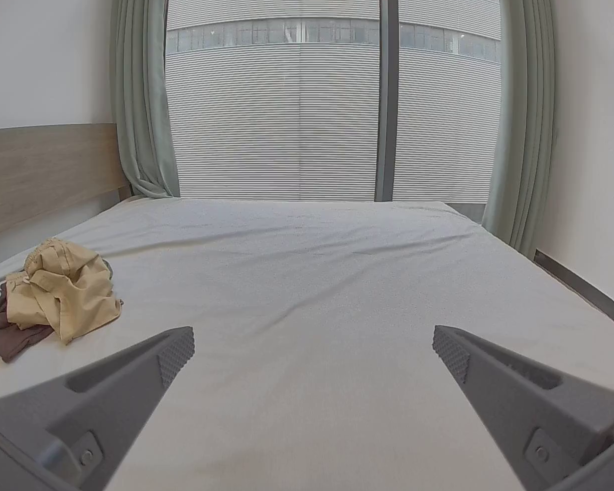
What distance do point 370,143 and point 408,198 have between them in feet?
1.36

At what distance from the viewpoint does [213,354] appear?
1.519ft

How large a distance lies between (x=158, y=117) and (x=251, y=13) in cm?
84.6

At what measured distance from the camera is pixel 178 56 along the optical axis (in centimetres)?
122.3

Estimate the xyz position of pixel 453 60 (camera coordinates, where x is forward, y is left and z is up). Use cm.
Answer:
(113.5, -87.6, 106.1)

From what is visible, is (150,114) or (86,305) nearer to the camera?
(86,305)

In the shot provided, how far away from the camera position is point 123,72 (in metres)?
1.09

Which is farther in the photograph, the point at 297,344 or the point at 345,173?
the point at 345,173

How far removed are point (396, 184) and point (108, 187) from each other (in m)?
1.70

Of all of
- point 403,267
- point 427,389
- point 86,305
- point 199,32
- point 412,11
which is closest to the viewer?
point 427,389

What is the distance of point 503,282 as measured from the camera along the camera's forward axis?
635mm

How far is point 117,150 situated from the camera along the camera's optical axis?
1.27 meters

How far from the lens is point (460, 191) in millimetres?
1445

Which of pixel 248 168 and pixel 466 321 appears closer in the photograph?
pixel 466 321

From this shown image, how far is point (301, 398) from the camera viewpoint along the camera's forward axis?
0.39 m

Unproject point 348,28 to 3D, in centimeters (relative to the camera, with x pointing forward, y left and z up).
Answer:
(117.9, -24.8, 127.2)

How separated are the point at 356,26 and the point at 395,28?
248 millimetres

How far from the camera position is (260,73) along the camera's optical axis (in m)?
1.29

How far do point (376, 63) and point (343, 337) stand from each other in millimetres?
1508

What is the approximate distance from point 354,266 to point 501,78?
4.867ft

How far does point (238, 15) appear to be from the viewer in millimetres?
1133

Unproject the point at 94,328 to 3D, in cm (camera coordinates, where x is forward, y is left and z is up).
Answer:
(47.0, 46.4, -20.0)

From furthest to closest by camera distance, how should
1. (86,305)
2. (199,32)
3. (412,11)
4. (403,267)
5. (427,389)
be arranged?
(199,32) → (412,11) → (403,267) → (86,305) → (427,389)
